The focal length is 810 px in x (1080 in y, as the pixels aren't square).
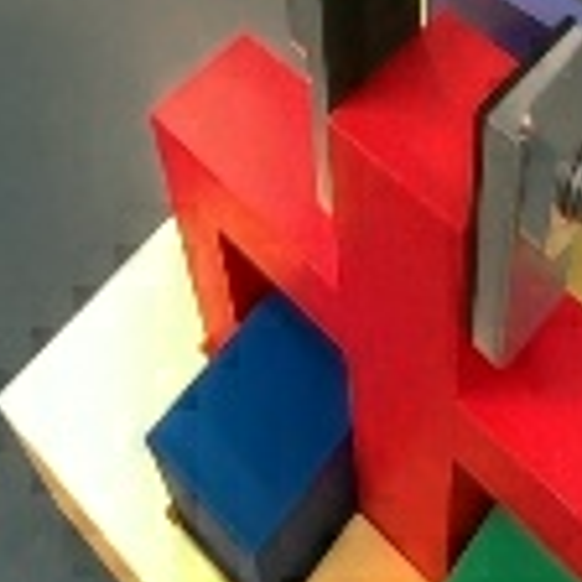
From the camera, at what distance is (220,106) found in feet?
0.62

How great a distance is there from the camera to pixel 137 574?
211mm

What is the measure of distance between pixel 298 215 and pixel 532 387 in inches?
2.23

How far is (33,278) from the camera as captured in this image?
33.7cm

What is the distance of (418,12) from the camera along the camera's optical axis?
0.14m

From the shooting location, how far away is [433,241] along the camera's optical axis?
12.3cm

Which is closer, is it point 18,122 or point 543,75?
point 543,75

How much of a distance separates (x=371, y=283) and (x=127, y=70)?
27.1cm

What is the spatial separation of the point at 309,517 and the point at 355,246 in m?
0.07

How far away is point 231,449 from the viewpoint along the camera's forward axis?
191 millimetres

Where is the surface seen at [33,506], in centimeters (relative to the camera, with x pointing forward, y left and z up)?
(28.8, 8.8, -5.6)

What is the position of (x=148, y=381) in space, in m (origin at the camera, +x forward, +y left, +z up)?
(0.239, 0.040, -0.020)

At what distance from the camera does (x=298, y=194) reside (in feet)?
0.57

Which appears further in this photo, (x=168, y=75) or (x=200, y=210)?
(x=168, y=75)

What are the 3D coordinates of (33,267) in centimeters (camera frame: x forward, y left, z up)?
(34.0, 10.1, 0.6)

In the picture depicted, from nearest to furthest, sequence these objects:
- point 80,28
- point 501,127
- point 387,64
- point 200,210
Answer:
1. point 501,127
2. point 387,64
3. point 200,210
4. point 80,28

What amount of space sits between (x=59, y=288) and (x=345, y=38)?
229 mm

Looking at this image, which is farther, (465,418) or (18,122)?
(18,122)

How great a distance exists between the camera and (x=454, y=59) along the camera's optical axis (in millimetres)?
134

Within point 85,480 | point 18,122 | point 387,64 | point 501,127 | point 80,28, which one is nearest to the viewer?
point 501,127

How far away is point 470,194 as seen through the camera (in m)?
0.12

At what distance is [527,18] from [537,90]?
135 mm

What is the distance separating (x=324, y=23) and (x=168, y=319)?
0.446ft
